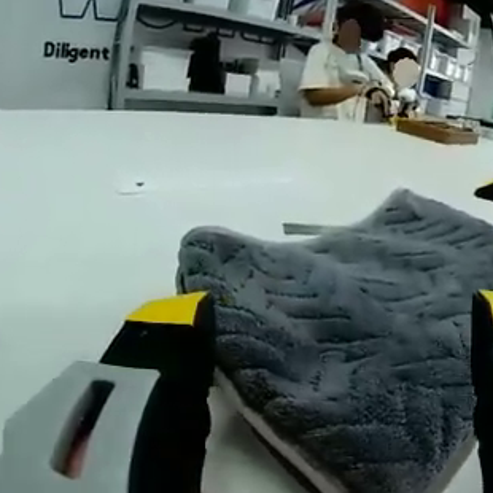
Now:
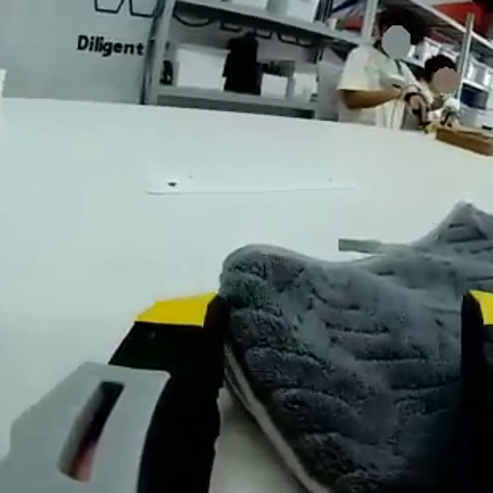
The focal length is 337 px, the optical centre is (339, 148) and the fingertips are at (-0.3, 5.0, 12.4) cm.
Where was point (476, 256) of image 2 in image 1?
[409, 236]
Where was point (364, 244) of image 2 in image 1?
[307, 227]
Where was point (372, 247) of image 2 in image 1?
[315, 230]
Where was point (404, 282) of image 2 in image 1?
[337, 258]
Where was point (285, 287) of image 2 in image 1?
[228, 260]
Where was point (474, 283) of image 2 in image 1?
[402, 258]
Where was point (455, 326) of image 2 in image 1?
[379, 293]
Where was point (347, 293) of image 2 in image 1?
[285, 266]
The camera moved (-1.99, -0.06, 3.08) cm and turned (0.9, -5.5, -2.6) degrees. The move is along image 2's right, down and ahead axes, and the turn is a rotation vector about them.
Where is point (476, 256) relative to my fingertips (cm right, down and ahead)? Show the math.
Match in image 1: (409, 236)
Lens distortion: too large to triangulate
Depth by eye ≈ 20.6 cm
Right of the camera ≈ 9.3 cm
Down from the camera ≈ 7.3 cm
Offset = (right, down, depth) − fingertips = (9.3, 7.3, 20.6) − (-0.3, 5.0, 12.4) = (9.6, 2.3, 8.2) cm
If I closed now, would that point be between the fingertips? no
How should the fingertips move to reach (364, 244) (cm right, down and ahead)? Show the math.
Match in image 1: (307, 227)
Lens distortion: too large to triangulate
Depth by eye ≈ 22.0 cm
Right of the camera = (x − centre x) × depth ÷ focal length = (364 − 339) × 22.0 ÷ 337 = 1.6 cm
Down from the camera = (y − centre y) × depth ÷ focal length = (244 − 148) × 22.0 ÷ 337 = 6.3 cm
Offset = (right, down, depth) − fingertips = (1.6, 6.3, 22.0) − (-0.3, 5.0, 12.4) = (1.9, 1.3, 9.6) cm
If I closed now, would that point be between the fingertips? no
